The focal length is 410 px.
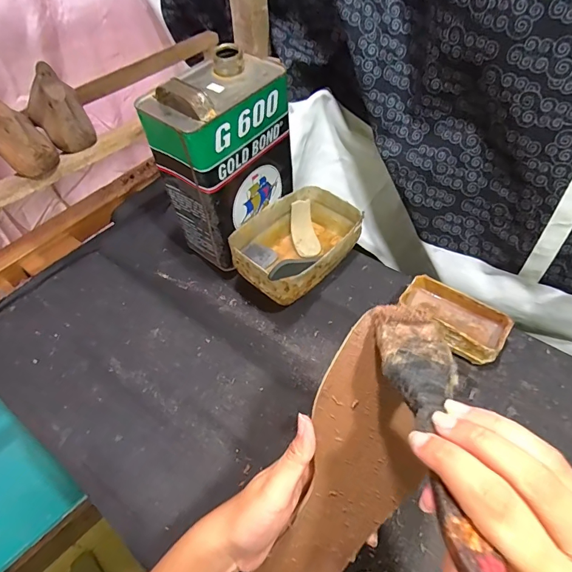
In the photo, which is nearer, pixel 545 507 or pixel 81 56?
pixel 545 507

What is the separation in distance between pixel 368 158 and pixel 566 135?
1.131ft

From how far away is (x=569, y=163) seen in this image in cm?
49.2

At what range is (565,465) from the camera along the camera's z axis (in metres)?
0.175

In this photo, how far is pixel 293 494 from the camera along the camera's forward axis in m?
0.271

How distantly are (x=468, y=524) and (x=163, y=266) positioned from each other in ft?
1.917

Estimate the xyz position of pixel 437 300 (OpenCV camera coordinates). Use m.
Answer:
(0.200, 0.020, 0.537)

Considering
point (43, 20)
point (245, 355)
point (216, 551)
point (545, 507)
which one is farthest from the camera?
point (43, 20)

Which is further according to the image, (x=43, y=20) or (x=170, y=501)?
(x=43, y=20)

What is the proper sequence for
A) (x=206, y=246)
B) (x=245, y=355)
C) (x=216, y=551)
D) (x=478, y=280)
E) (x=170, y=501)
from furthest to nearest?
(x=478, y=280) > (x=206, y=246) > (x=245, y=355) > (x=170, y=501) > (x=216, y=551)

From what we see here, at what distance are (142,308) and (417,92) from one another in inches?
19.86

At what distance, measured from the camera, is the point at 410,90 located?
2.004 feet

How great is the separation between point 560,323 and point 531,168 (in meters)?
0.287

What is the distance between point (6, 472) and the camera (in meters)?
0.687

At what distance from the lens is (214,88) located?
0.480 m

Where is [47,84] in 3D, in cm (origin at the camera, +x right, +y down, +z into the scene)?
(-29.2, -24.6, 49.7)

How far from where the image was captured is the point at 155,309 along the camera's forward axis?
0.569 m

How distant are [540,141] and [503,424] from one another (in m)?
0.446

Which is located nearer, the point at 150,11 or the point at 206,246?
the point at 206,246

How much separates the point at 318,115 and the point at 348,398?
0.598 meters

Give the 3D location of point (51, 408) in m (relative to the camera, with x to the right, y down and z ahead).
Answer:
(-0.281, 0.147, 0.486)

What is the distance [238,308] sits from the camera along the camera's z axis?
60.8 cm

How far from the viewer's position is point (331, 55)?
66.5 cm
